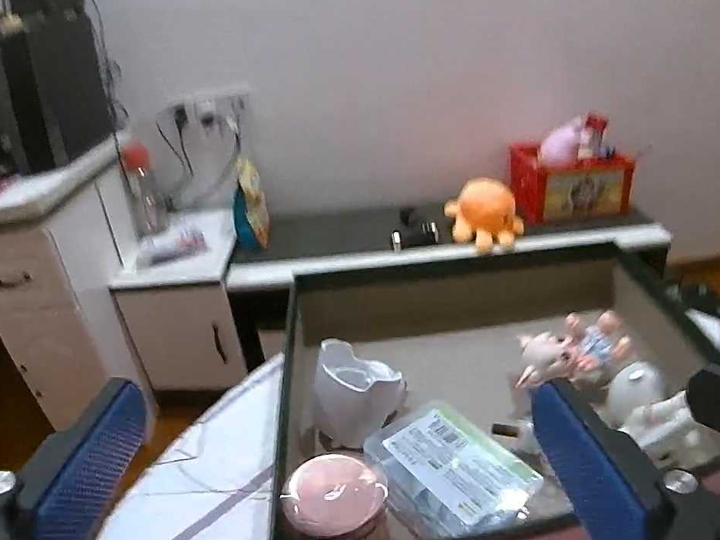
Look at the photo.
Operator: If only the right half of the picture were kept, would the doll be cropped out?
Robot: no
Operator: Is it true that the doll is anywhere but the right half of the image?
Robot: no
